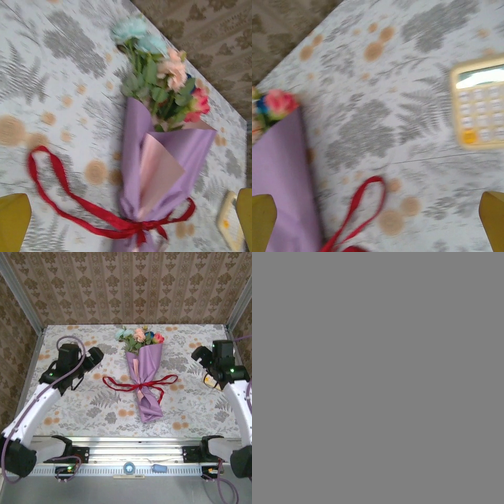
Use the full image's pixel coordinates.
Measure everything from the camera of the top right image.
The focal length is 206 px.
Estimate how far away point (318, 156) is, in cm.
40.0
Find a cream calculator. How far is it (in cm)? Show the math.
Position in the image: (500, 104)
Edges: (495, 55), (500, 147)
Size in pixels = √((500 - 495)² + (147 - 55)²) = 92 px
Actual size ≈ 12.6 cm
Distance from the camera = focal length · actual size / size in pixels = 206 · 12.6 / 92 = 28.2 cm
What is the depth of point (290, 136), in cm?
34.4
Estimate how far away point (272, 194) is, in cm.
29.9
